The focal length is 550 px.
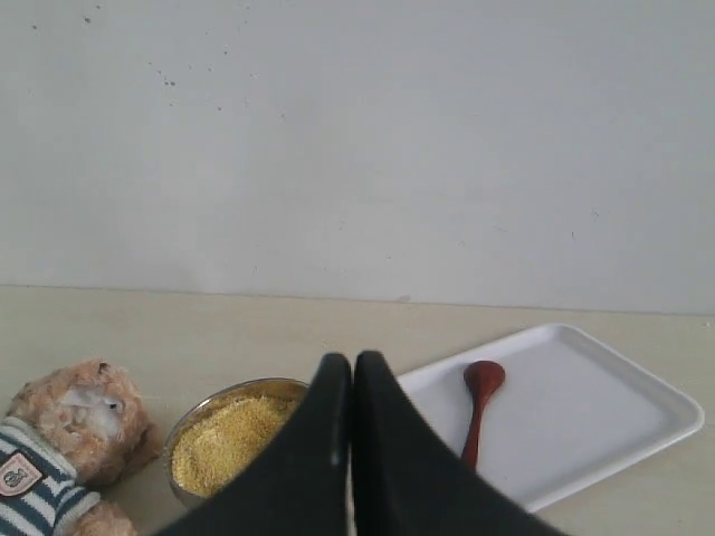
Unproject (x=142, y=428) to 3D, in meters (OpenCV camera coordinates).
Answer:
(-0.204, 0.177, 0.532)

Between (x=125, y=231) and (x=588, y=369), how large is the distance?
2.246 ft

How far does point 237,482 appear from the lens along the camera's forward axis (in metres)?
0.070

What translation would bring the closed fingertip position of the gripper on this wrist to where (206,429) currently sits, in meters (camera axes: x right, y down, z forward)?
(-0.129, 0.129, 0.361)

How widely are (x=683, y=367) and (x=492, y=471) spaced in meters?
0.240

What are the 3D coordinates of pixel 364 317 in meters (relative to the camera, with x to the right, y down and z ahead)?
(0.013, 0.098, 0.733)

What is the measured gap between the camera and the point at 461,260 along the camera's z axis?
2.286 feet

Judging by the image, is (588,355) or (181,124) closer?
(588,355)

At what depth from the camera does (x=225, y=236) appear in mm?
805

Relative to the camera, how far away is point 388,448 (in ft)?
0.261

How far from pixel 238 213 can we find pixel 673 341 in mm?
558

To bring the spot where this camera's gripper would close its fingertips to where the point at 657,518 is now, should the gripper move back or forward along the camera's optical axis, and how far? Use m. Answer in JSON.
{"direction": "forward", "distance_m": 0.282}

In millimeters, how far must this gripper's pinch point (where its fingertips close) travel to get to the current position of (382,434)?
37

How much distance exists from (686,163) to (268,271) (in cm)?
53.8

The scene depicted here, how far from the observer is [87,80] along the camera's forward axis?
764mm

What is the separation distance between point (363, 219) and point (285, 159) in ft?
0.422

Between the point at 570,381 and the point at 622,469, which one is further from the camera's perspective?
the point at 570,381

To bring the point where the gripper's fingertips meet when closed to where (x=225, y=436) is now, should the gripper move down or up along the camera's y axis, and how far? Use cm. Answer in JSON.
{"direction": "down", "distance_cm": 13.3}

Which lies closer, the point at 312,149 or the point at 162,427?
the point at 162,427

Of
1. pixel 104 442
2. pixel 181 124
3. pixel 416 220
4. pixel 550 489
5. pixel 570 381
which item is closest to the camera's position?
pixel 550 489

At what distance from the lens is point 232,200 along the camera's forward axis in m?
0.773

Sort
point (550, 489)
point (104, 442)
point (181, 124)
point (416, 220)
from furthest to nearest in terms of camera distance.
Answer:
point (181, 124) → point (416, 220) → point (104, 442) → point (550, 489)

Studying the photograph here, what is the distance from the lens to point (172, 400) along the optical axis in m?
0.623

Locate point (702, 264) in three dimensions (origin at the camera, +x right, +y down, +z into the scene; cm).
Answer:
(37.6, 2.2, 60.3)

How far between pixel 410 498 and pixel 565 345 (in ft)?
1.949

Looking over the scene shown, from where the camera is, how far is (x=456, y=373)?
589mm

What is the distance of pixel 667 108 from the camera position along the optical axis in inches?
21.61
